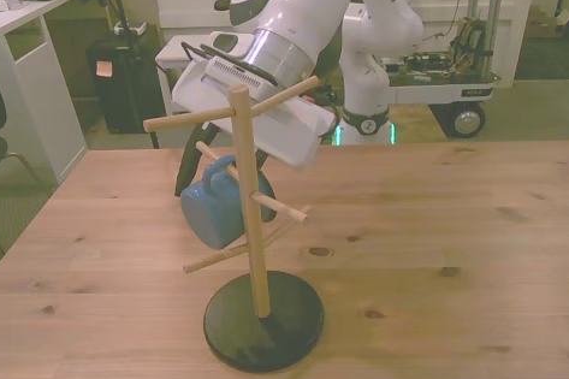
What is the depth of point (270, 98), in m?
0.571
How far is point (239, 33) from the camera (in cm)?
65.0
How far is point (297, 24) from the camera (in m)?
0.561
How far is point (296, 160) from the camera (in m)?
0.549
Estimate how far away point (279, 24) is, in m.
0.561
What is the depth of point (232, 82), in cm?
58.9
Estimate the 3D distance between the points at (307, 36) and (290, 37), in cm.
2.3
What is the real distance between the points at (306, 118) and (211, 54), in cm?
15.0
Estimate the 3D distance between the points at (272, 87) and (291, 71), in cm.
3.0
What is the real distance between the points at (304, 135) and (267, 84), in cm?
7.8
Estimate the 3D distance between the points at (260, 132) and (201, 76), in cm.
11.3
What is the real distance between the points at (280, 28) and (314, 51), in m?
0.050
